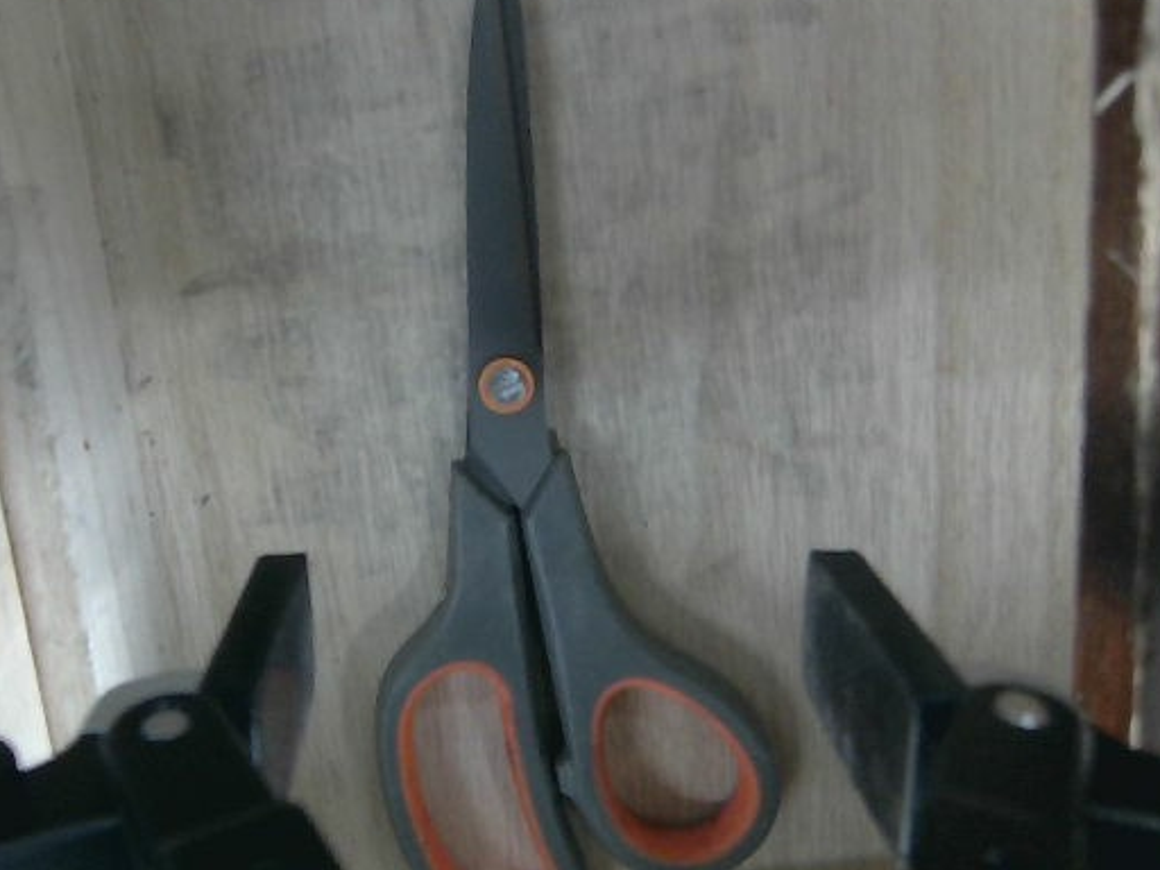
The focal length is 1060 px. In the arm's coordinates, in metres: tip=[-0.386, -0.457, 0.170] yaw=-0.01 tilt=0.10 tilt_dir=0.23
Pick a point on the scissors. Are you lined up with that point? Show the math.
Scissors: pixel (529, 617)
Spot straight below the gripper: (531, 495)
Gap right in the image ≈ -0.001 m
Gap up in the image ≈ -0.026 m
Image right, in the arm's axes = (cos(yaw), sin(yaw)) = (cos(-0.01), sin(-0.01)) = (1.000, -0.010)
Image up, in the arm's axes = (-sin(yaw), cos(yaw)) = (0.010, 1.000)
Move = gap right × image right + gap up × image up = -0.001 × (1.000, -0.010) + (-0.026) × (0.010, 1.000) = (-0.001, -0.026) m
Target = tip + move = (-0.386, -0.457) + (-0.001, -0.026) = (-0.387, -0.483) m
Length of the move = √((-0.001)² + (-0.026)²) = 0.026 m
Lined up (within 0.02 m)? 0.026 ≥ 0.02, so no
